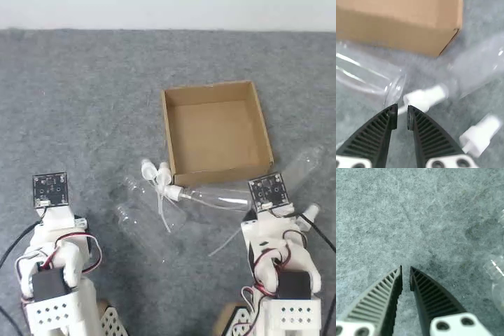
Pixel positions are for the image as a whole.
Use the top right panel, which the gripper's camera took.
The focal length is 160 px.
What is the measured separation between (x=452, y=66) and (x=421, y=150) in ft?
0.372

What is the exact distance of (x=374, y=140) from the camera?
3.58 inches

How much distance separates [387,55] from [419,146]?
110mm

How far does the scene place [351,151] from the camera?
0.081 meters

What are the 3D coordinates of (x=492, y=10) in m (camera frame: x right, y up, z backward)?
(0.094, 0.096, -0.211)

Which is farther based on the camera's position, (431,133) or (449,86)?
(449,86)

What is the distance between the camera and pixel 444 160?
7.6cm

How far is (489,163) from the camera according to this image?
162 mm

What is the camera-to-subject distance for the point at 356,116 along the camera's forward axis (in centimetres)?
14.8

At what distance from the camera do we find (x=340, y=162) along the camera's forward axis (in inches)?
2.76

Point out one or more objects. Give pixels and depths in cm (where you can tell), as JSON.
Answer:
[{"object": "brown cardboard box", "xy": [393, 24], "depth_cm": 13.4}, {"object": "clear cylindrical bottle", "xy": [351, 74]}]

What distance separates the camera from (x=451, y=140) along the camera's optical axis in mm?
93

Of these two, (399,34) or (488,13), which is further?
(488,13)

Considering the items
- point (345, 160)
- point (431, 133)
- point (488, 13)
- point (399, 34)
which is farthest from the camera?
point (488, 13)

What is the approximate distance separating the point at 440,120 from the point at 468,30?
0.114 m

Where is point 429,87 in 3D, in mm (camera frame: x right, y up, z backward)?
(10, -4, -169)

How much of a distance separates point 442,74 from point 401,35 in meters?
0.062

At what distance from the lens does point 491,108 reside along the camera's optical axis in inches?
6.96
